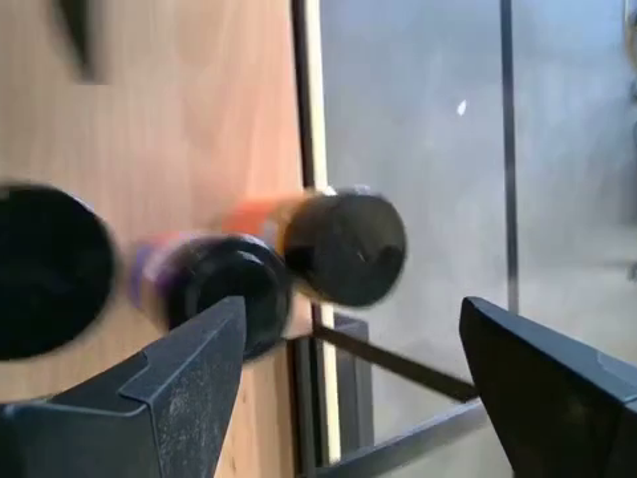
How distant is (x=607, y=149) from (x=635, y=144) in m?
0.306

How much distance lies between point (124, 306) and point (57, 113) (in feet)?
0.317

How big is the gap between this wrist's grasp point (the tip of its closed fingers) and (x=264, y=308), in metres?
0.042

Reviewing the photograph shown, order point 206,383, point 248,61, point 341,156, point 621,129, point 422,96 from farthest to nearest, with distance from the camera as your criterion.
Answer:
1. point 621,129
2. point 422,96
3. point 341,156
4. point 248,61
5. point 206,383

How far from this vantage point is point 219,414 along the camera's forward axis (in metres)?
0.085

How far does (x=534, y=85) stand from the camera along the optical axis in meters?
1.825

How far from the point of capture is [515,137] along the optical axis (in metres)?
1.768

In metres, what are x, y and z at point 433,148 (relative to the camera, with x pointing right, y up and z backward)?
(0.405, 0.321, -1.520)

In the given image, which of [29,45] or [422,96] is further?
[422,96]

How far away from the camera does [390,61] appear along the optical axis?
4.605 feet

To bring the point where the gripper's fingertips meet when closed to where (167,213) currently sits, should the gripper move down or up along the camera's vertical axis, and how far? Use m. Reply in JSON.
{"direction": "up", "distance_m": 0.032}

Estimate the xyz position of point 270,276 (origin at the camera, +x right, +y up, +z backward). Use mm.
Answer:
(-16, -13, -142)

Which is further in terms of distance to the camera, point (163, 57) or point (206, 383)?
point (163, 57)

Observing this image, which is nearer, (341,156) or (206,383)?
(206,383)

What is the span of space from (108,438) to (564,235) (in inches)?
89.48

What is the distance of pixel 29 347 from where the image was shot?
0.111 meters

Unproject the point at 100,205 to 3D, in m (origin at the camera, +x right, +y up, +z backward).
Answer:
(-0.106, 0.016, -0.206)

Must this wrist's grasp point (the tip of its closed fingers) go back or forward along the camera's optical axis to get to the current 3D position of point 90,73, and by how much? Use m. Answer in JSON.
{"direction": "forward", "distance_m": 0.033}

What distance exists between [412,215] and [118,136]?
1335 millimetres

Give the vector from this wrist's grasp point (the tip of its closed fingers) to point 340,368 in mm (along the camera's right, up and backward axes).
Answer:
(7, -80, -217)

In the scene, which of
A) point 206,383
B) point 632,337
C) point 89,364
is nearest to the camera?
point 206,383

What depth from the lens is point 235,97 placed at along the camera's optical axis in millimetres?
241

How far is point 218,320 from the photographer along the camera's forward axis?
0.088 m

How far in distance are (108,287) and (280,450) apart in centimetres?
24.5

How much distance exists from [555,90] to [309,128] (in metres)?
2.017

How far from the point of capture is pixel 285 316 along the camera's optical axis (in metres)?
0.148

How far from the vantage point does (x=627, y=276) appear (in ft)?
7.703
